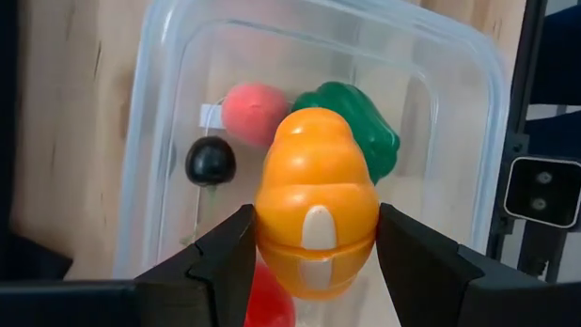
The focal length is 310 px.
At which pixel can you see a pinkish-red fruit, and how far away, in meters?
[254, 111], 0.142 meters

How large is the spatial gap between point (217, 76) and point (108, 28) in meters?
0.05

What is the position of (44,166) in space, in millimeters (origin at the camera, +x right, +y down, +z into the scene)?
(-111, 2, 137)

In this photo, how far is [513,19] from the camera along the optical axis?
0.728 ft

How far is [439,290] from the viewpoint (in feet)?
0.22

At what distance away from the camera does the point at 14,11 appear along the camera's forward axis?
0.12 metres

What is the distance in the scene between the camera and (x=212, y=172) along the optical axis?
145 millimetres

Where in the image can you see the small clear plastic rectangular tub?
(461, 100)

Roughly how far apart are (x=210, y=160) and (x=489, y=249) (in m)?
0.23

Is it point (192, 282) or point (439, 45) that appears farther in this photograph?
point (439, 45)

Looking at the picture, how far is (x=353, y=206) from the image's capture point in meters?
0.09

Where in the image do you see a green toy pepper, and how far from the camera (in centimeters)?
(368, 123), 13.4 centimeters

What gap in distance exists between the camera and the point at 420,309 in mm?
74

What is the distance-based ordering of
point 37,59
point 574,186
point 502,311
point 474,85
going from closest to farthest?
point 502,311
point 37,59
point 574,186
point 474,85

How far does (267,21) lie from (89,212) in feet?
0.43

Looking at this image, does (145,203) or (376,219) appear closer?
(376,219)

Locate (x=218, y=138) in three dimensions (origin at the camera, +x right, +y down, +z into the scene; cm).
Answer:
(-3.6, -1.2, 15.3)

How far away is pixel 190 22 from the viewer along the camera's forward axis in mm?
152

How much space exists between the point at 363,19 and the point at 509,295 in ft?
0.56

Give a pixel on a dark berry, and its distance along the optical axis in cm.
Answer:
[210,161], 14.4 cm

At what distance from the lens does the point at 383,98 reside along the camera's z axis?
0.19 meters

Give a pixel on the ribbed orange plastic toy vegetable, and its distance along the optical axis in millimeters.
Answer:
(316, 211), 88 millimeters
